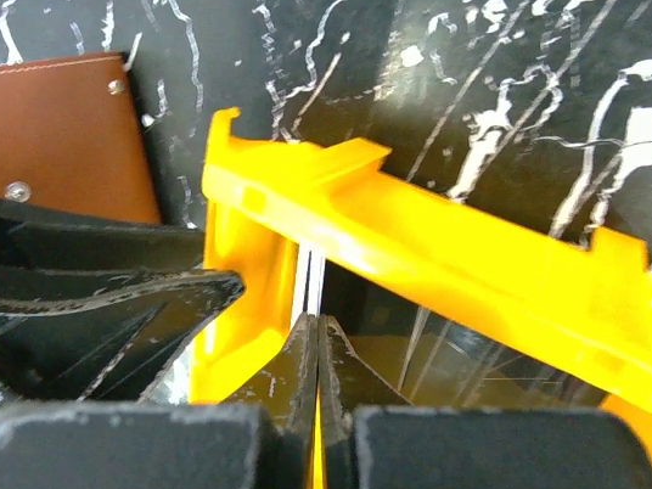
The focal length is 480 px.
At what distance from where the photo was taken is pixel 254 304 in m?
0.213

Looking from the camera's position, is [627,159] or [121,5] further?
[121,5]

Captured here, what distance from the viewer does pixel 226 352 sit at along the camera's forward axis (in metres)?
0.212

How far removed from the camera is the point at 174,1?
20.7 cm

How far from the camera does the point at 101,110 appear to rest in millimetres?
225

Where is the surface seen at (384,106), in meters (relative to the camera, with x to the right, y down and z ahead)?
(0.022, -0.052, 0.181)

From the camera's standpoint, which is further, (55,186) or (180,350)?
(55,186)

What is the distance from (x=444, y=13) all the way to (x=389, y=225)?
8.0 centimetres

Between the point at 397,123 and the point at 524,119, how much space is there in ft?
0.148

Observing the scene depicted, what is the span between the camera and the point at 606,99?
14.9 centimetres

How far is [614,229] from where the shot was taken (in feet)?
0.525

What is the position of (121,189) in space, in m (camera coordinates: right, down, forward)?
(-0.102, -0.027, 0.238)

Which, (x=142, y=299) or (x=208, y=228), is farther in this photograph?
(x=208, y=228)

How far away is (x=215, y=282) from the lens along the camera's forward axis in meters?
0.182

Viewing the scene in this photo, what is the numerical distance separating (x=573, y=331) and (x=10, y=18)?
0.997 feet

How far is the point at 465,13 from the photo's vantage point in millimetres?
158

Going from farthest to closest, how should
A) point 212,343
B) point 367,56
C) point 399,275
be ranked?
point 212,343
point 367,56
point 399,275

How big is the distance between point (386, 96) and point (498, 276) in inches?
3.56

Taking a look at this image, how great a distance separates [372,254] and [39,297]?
0.092 metres

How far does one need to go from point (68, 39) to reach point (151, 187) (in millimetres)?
84

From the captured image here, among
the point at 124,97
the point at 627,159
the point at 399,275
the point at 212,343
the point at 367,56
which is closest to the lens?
the point at 399,275

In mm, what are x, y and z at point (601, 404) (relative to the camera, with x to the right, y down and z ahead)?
(103, 60, 175)

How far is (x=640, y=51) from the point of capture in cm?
14.1
